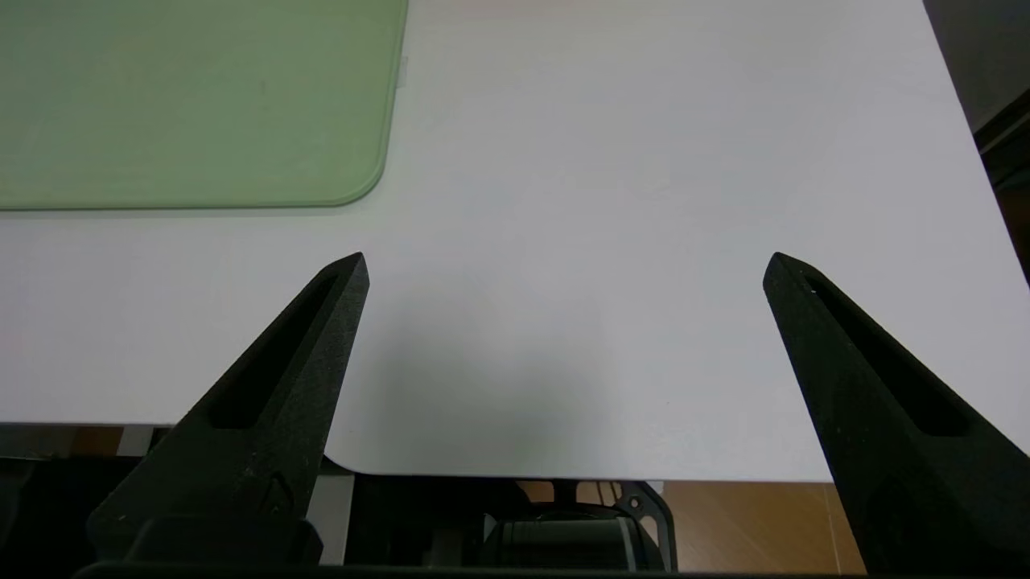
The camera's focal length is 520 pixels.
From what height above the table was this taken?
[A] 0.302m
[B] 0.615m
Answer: A
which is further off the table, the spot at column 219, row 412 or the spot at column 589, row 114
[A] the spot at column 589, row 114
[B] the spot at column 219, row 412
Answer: B
